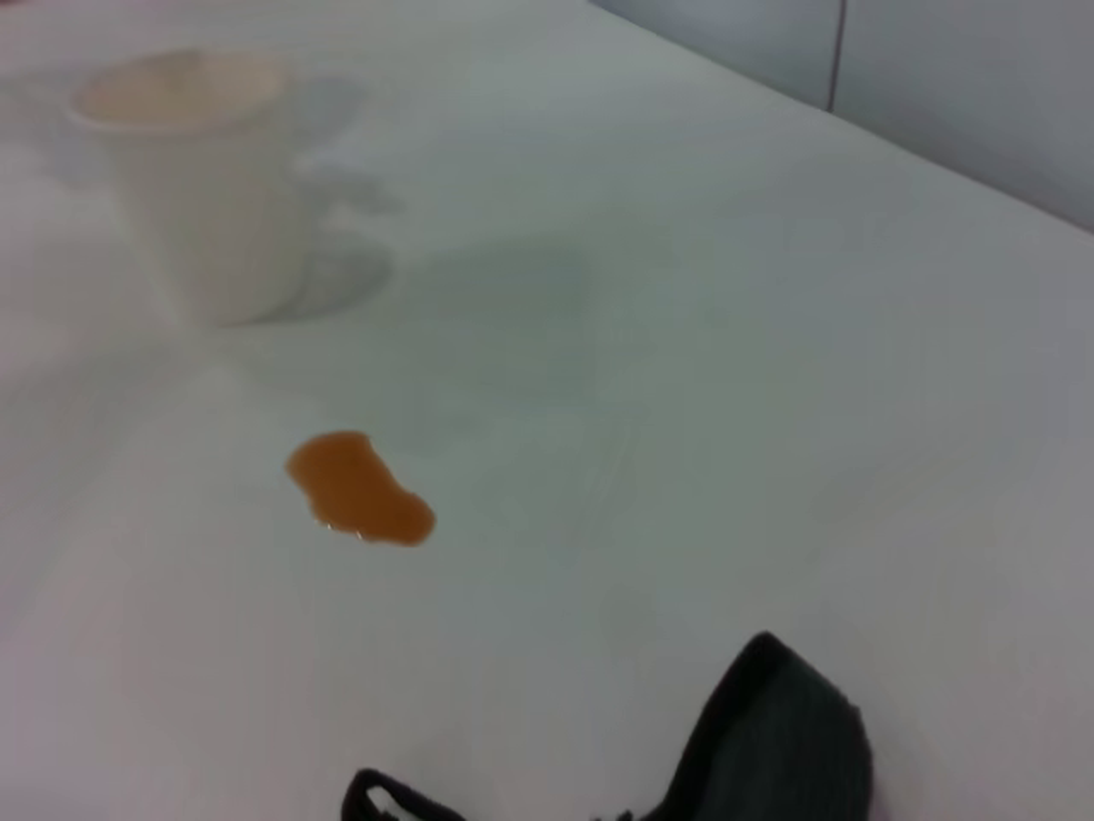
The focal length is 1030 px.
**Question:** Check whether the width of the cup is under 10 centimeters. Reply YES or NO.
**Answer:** YES.

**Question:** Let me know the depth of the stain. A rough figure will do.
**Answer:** 32 centimeters.

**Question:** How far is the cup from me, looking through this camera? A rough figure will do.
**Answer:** 35 centimeters.

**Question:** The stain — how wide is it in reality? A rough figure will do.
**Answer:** 3 centimeters.

